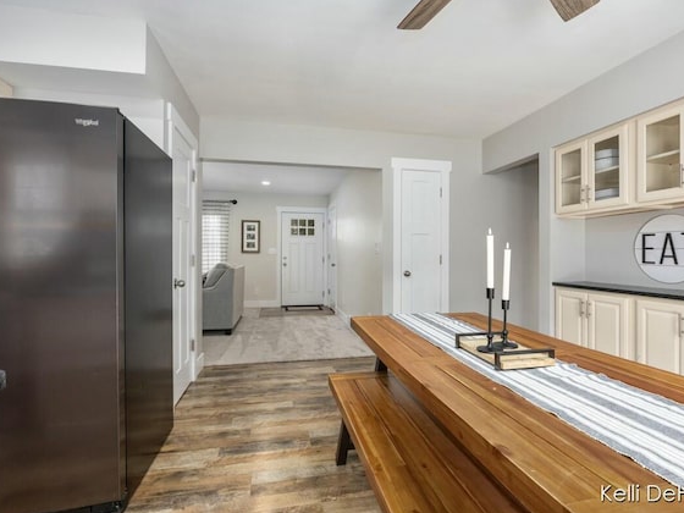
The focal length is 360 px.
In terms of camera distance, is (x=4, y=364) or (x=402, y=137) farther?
(x=402, y=137)

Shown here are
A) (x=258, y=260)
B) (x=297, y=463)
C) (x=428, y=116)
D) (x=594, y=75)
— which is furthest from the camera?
(x=258, y=260)

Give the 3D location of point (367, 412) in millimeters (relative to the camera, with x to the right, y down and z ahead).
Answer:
(110, 669, 1542)

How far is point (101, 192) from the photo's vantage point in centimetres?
146

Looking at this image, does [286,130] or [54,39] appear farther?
[286,130]

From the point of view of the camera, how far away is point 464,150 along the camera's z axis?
12.8 ft

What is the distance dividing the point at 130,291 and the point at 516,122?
3451 mm

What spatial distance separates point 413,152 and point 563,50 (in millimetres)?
1719

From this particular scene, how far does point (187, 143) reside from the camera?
287 centimetres

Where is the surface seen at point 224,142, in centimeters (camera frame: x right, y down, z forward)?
(-108, -105, 338)

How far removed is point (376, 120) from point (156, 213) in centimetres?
218

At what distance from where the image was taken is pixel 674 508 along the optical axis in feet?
1.62

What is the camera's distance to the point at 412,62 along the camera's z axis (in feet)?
7.70

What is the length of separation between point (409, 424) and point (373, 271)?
2879 mm

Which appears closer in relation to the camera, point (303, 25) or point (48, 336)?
point (48, 336)

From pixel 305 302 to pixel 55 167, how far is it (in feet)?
20.7

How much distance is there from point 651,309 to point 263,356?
10.7 ft

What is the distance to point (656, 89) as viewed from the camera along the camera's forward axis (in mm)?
2124

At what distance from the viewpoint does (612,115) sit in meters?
2.42

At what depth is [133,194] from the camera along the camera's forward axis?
1642 millimetres

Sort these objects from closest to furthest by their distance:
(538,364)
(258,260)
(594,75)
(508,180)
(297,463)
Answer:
(538,364), (297,463), (594,75), (508,180), (258,260)

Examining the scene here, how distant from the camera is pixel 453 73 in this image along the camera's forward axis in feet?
8.16

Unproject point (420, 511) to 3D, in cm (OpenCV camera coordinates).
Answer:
(21, 68, 95)
